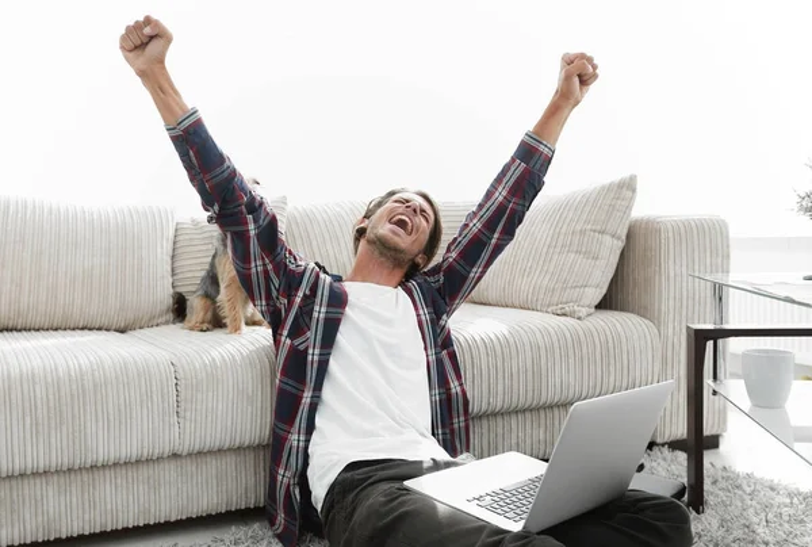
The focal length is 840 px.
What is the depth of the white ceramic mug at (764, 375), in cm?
193.2
